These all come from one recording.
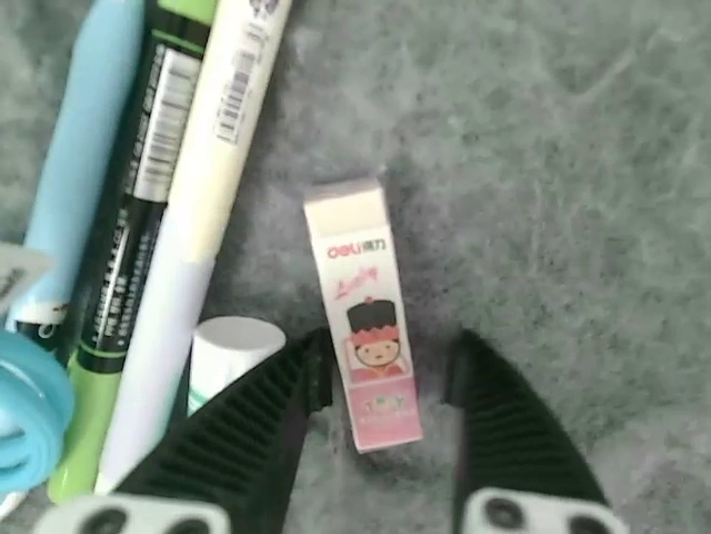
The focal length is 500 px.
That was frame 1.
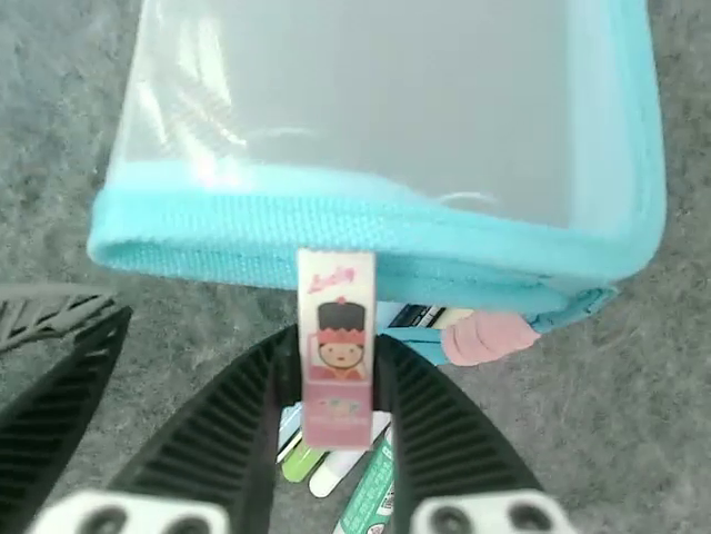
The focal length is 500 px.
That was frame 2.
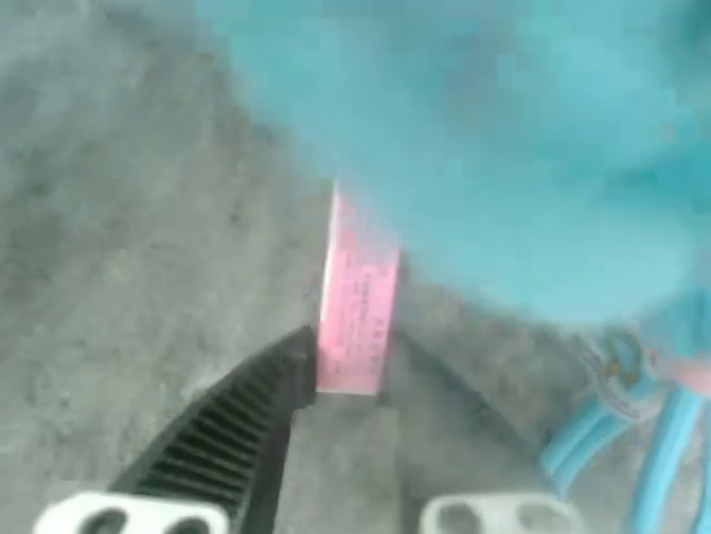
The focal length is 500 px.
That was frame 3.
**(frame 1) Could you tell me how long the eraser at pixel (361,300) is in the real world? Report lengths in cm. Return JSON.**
{"result_cm": 6.2}

